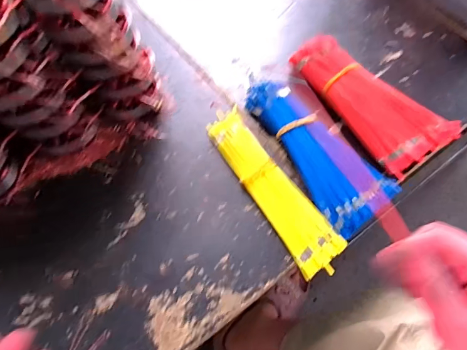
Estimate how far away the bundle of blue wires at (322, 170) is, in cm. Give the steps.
Edge pixels: (248, 89), (375, 216)
Physical size ≈ 23.7 cm
Size in pixels = √((375 − 248)² + (216 − 89)²) = 180 px
Focal length ≈ 360 px
Distance = focal length × physical size / size in pixels = 360 × 23.7 / 180 = 47.4 cm
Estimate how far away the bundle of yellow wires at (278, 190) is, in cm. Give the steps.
Edge pixels: (226, 113), (334, 273)
Physical size ≈ 24.3 cm
Size in pixels = √((334 − 226)² + (273 − 113)²) = 193 px
Distance = focal length × physical size / size in pixels = 360 × 24.3 / 193 = 45.3 cm
